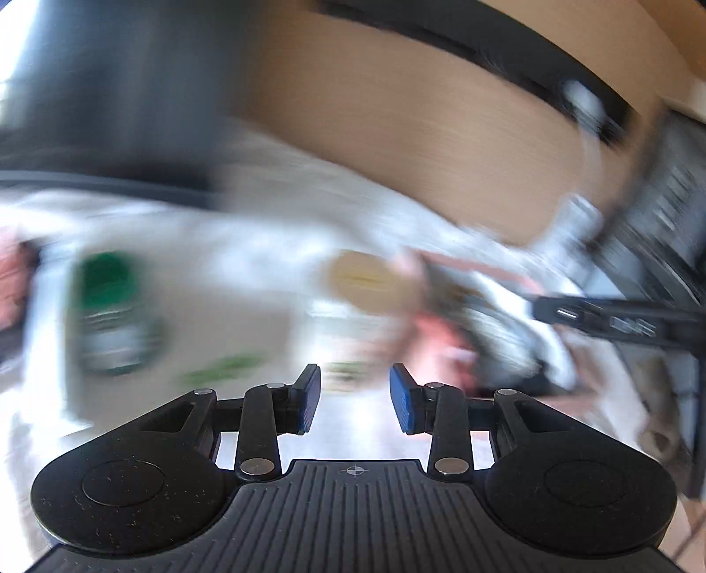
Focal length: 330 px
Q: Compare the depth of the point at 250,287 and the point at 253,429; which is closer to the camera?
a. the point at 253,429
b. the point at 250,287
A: a
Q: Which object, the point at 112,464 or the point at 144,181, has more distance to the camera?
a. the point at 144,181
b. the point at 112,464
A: a
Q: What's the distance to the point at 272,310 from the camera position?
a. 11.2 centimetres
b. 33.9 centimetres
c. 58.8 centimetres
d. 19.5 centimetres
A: b
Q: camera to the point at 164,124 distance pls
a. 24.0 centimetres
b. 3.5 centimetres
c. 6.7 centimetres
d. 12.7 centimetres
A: a
